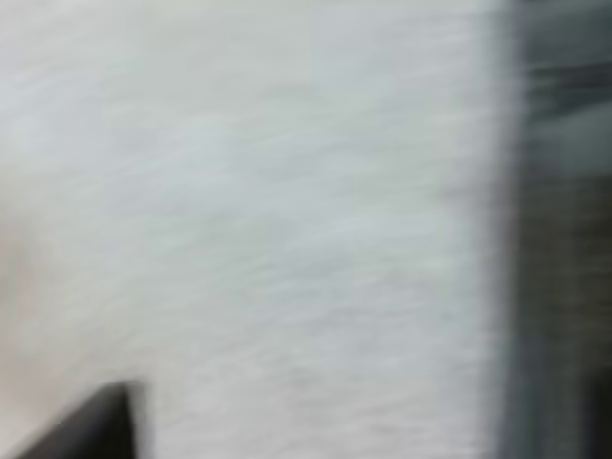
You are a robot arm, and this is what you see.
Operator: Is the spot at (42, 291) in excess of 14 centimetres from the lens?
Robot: yep
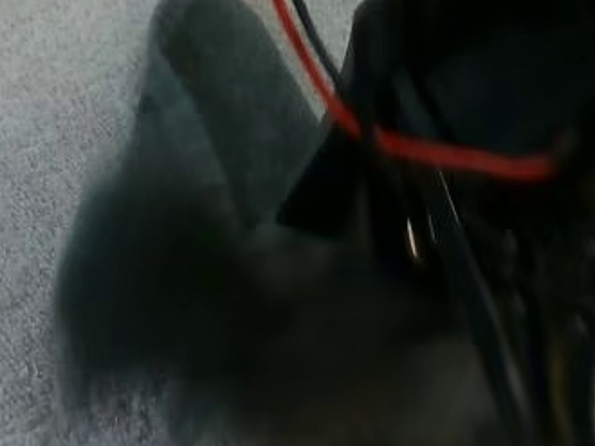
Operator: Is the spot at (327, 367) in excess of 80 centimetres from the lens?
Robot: nope
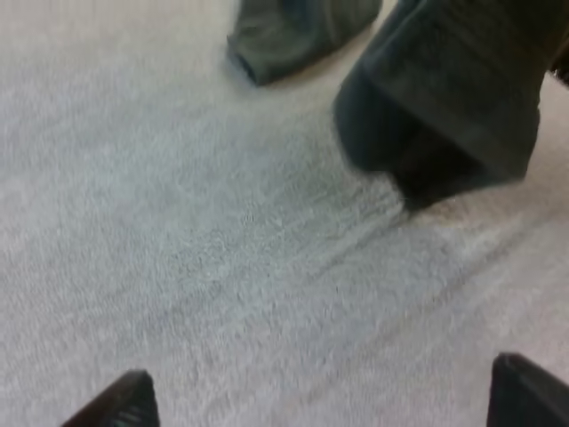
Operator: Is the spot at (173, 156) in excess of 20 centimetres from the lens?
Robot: yep
